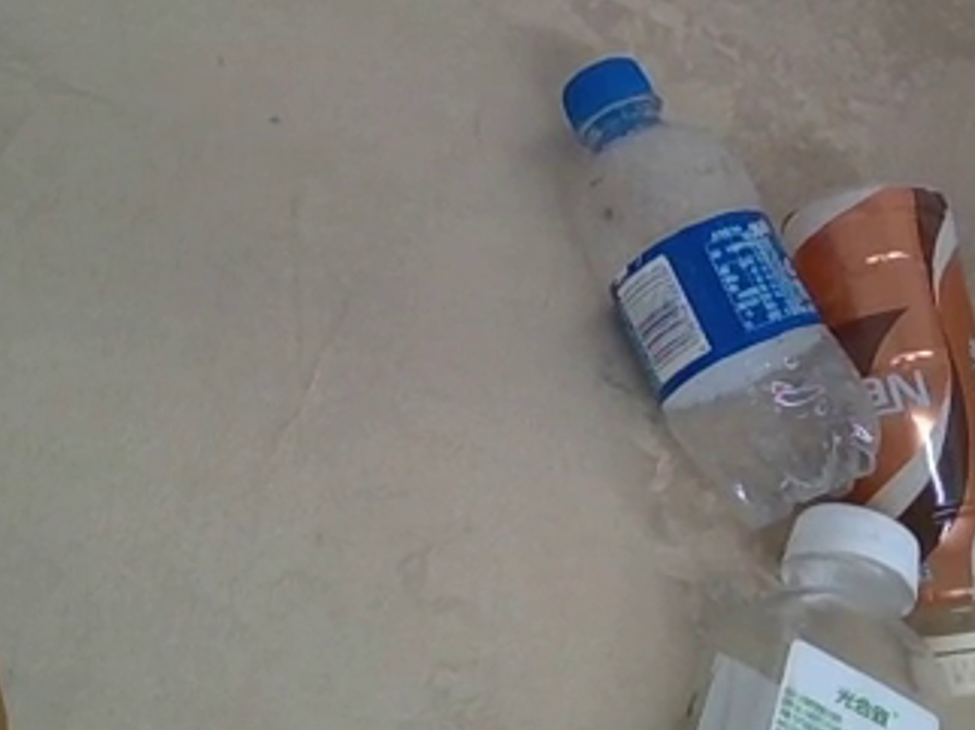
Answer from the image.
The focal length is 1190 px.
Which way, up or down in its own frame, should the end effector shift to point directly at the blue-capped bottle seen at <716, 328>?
Move down.
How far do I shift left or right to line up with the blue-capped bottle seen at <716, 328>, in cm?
Just about 4.2 cm right.
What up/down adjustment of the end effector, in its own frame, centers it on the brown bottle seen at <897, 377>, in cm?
Move 13.5 cm down.
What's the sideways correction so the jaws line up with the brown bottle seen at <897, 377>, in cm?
My estimate is 10.3 cm right.
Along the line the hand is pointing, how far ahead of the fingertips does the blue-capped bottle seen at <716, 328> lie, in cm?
Approx. 23.2 cm.
